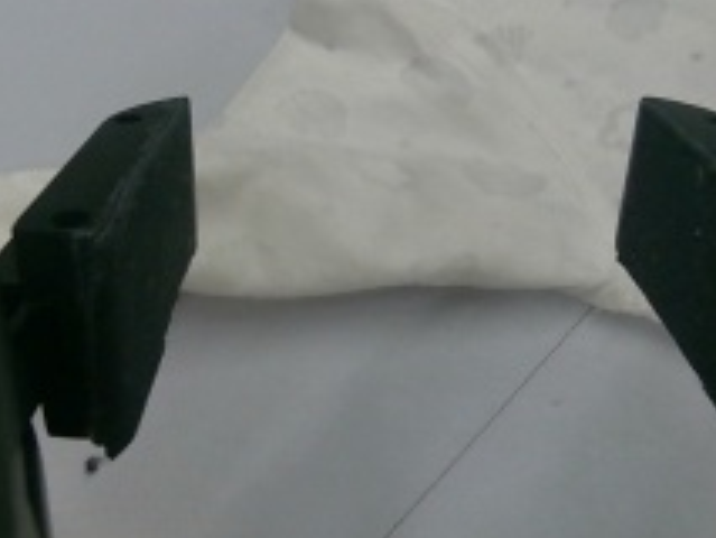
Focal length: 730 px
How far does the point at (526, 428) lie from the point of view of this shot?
About 6.7 in.
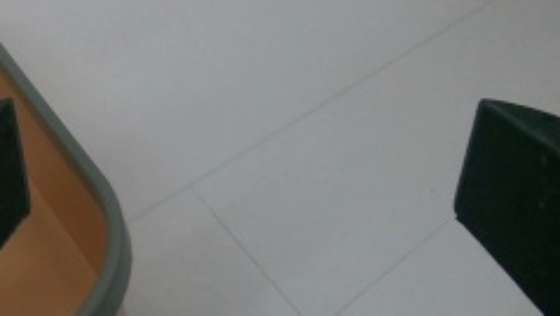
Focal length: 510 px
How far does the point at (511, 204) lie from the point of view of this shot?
About 3.4 in.
